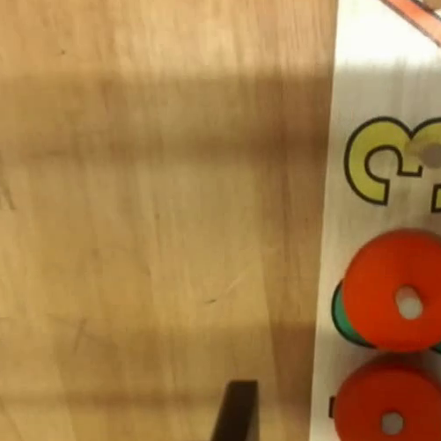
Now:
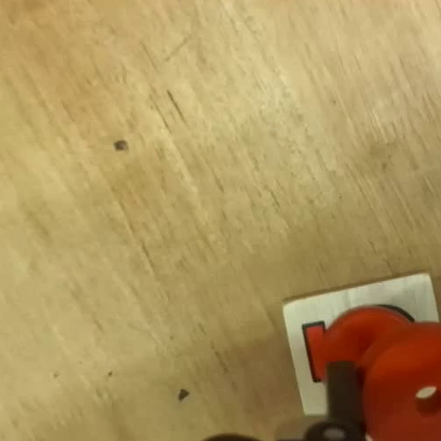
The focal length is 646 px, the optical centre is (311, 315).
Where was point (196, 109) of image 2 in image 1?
out of view
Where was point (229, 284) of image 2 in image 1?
out of view
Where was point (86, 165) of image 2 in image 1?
out of view
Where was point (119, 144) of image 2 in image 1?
out of view
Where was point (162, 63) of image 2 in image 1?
out of view
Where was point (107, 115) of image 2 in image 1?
out of view
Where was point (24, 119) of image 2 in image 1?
out of view
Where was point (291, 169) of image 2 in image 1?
out of view
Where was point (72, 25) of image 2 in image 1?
out of view
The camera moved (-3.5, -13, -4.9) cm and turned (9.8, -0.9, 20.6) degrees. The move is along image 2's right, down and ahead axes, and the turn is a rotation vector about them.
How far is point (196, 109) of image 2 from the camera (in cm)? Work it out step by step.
In image 1: out of view, so can't triangulate
Depth by eye ≈ 22.7 cm
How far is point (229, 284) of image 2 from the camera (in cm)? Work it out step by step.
In image 1: out of view, so can't triangulate
Depth by eye ≈ 23.6 cm
